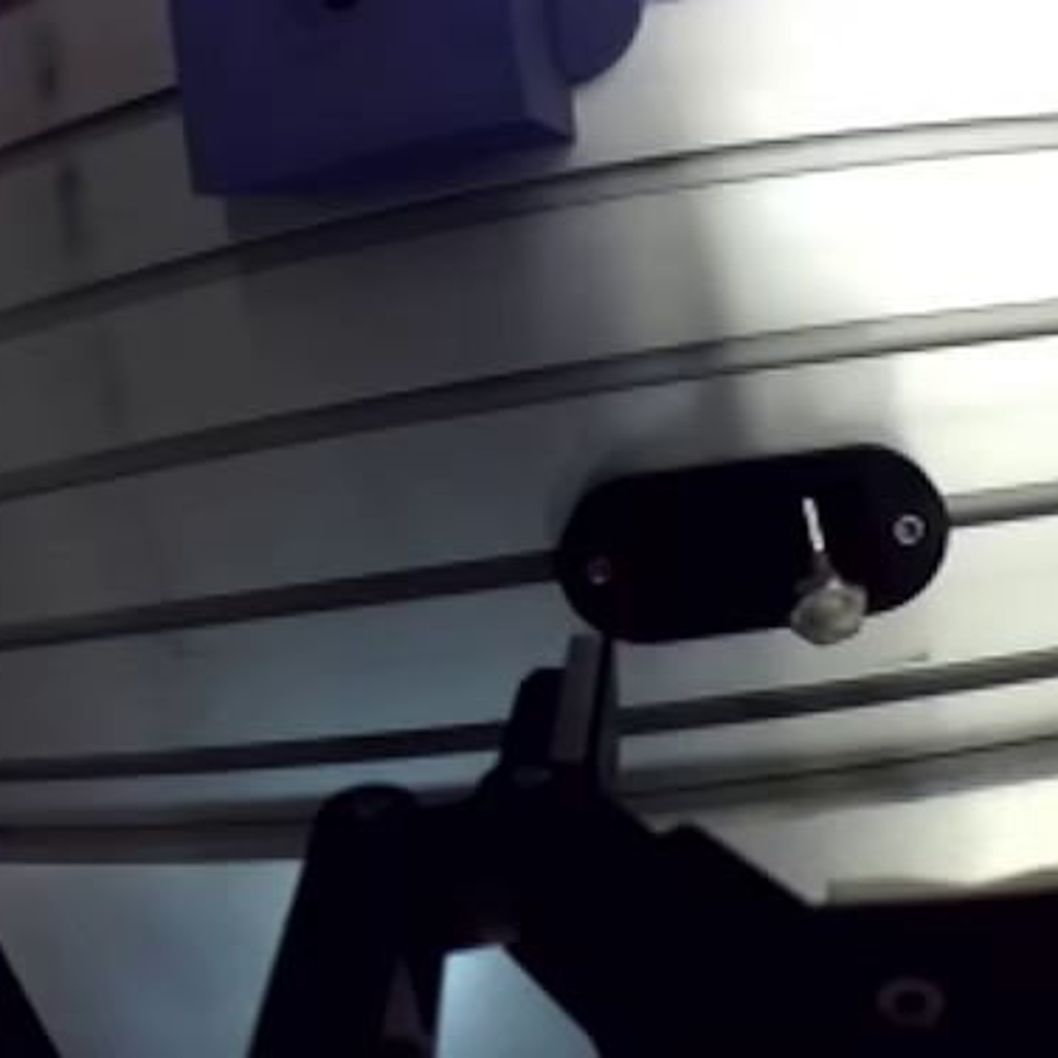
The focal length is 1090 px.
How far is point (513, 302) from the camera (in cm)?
27.7
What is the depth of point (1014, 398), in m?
0.28
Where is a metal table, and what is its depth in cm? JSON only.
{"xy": [1048, 367], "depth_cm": 27.7}
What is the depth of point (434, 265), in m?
0.27
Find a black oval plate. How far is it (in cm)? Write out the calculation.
Position in the image: (693, 550)
Edge pixels: (555, 571), (945, 519)
Size in pixels = sqrt((945 - 555)^2 + (571 - 519)^2) = 393 px
Real size ≈ 10.4 cm
Distance from the camera = focal length * real size / size in pixels = 1090 * 10.4 / 393 = 28.8 cm
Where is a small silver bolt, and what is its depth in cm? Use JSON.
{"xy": [820, 572], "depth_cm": 24.9}
